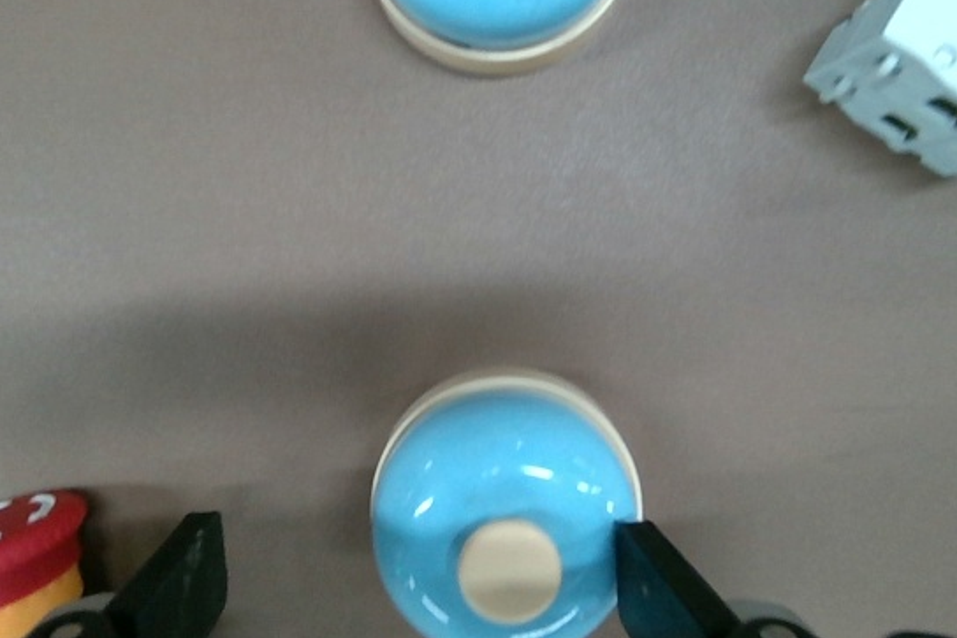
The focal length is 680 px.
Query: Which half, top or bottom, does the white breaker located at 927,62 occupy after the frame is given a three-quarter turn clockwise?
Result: top
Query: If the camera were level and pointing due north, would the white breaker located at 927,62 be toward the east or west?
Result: east
